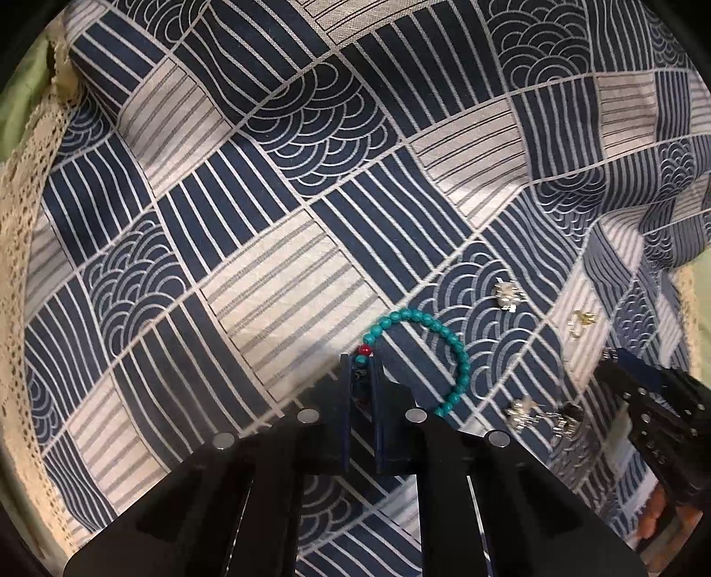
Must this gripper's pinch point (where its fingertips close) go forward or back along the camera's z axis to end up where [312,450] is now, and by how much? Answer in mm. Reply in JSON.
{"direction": "back", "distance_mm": 68}

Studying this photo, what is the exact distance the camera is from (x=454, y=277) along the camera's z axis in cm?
14.5

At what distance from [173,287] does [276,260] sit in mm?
60

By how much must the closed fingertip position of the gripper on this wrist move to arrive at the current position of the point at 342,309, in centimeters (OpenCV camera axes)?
(-0.5, -2.8, 0.2)

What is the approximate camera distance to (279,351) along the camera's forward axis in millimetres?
123

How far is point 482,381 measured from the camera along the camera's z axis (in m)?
0.13

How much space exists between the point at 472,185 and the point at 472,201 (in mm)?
13

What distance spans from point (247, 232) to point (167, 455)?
0.13 metres

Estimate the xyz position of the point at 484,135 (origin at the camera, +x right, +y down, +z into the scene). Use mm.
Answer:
(82, -100, 136)

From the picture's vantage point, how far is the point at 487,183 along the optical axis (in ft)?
0.52

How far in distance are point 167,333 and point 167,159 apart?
0.12 meters

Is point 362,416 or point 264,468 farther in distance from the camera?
point 362,416

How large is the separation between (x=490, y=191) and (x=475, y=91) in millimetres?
71

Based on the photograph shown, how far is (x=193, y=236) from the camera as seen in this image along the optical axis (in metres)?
0.13

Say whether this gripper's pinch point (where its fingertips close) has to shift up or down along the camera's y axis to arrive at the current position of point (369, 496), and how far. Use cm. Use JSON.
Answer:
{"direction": "down", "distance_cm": 6.7}

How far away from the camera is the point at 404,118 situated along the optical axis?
135 millimetres

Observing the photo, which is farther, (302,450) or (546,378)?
(546,378)

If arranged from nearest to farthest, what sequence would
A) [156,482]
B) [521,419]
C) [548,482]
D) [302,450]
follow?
[548,482] → [302,450] → [156,482] → [521,419]

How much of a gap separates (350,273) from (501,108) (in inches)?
5.49

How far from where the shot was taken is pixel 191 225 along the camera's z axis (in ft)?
0.44

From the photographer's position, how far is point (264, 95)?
115 millimetres

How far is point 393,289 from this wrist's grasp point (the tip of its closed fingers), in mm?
44

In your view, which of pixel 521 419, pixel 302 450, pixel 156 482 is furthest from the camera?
pixel 521 419

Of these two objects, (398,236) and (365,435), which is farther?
(398,236)

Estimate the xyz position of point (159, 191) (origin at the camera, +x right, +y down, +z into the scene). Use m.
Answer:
(-0.126, -0.067, 0.135)

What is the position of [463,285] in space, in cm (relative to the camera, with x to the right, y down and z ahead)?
(6.1, -0.5, 14.4)

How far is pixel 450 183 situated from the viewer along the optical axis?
0.523 feet
